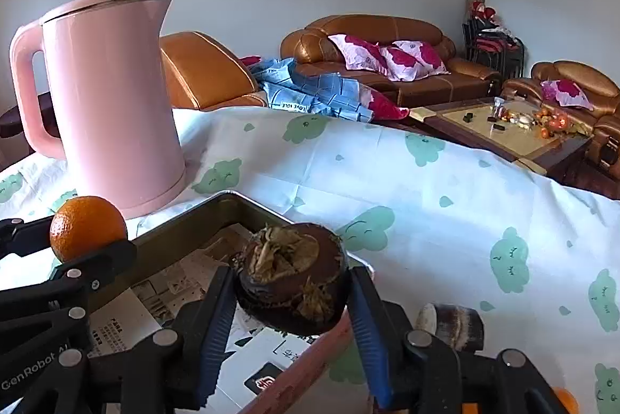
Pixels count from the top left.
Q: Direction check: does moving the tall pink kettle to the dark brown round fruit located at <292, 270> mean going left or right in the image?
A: right
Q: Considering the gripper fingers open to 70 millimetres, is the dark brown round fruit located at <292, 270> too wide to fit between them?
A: No
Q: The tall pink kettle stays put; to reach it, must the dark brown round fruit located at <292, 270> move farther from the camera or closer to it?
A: farther
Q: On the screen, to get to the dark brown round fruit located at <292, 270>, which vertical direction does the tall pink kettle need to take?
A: down
